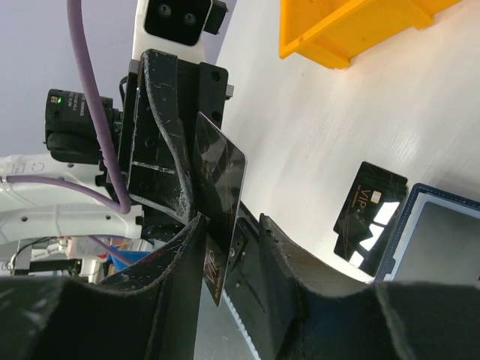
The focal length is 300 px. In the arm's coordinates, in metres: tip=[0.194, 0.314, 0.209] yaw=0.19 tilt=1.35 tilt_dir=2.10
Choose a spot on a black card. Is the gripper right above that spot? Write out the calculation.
Black card: at (364, 226)
Going straight down, the gripper lands at: (408, 241)
Error right in the picture: about -0.050 m
Error up in the picture: about 0.020 m
Picture right, in the arm's axes = (cos(yaw), sin(yaw)) = (cos(0.19), sin(0.19)) = (0.982, 0.189)
Picture up, in the arm's axes = (-sin(yaw), cos(yaw)) = (-0.189, 0.982)
Move = error right * picture right + error up * picture up = -0.050 * (0.982, 0.189) + 0.020 * (-0.189, 0.982) = (-0.053, 0.010) m
Goal = tip + move = (0.194, 0.314) + (-0.053, 0.010) = (0.141, 0.324) m
Length of the move = sqrt((-0.053)^2 + 0.010^2) = 0.054 m
Lined up (within 0.02 m)? 0.054 >= 0.02, so no
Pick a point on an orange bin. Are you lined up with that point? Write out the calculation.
Orange bin: at (328, 31)
Going straight down, the gripper lands at: (408, 241)
Error right in the picture: about -0.017 m
Error up in the picture: about 0.203 m
Picture right, in the arm's axes = (cos(yaw), sin(yaw)) = (cos(0.19), sin(0.19)) = (0.982, 0.189)
Picture up, in the arm's axes = (-sin(yaw), cos(yaw)) = (-0.189, 0.982)
Move = error right * picture right + error up * picture up = -0.017 * (0.982, 0.189) + 0.203 * (-0.189, 0.982) = (-0.055, 0.196) m
Goal = tip + move = (0.194, 0.314) + (-0.055, 0.196) = (0.139, 0.510) m
Length of the move = sqrt((-0.055)^2 + 0.196^2) = 0.204 m
Lined up (within 0.02 m)? 0.204 >= 0.02, so no
